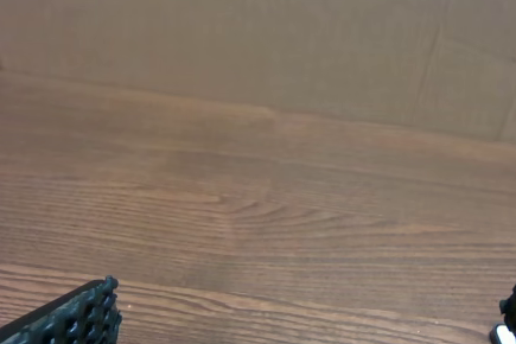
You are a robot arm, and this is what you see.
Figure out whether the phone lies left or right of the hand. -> right
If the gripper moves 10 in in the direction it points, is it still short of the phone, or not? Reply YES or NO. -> NO
